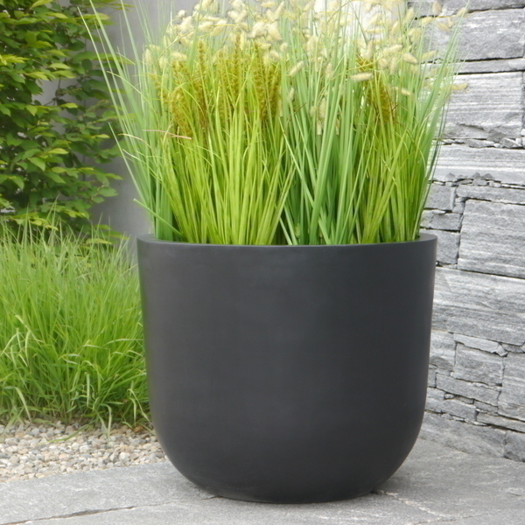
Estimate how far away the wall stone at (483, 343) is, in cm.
409.4
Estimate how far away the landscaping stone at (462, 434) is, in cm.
417.1
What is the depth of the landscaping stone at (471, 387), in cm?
413.1
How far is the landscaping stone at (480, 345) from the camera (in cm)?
409.4
